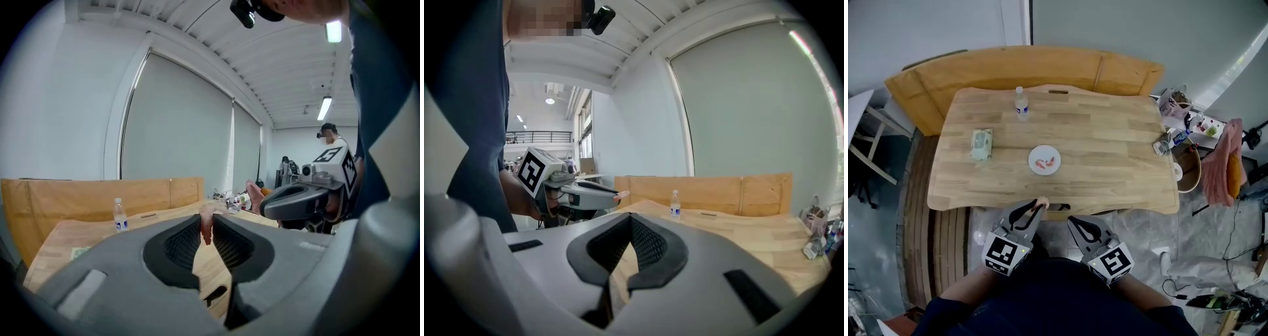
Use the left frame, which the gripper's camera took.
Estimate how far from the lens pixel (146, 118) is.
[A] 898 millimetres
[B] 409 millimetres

A

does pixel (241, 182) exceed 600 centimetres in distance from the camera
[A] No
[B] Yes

A

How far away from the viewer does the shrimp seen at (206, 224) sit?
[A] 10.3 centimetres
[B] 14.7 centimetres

A

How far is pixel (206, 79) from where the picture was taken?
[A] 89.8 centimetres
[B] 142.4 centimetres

B

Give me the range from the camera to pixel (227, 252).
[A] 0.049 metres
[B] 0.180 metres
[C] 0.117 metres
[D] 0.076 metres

D

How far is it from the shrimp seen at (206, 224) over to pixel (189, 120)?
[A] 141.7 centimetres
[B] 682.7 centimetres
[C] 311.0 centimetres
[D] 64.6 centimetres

A

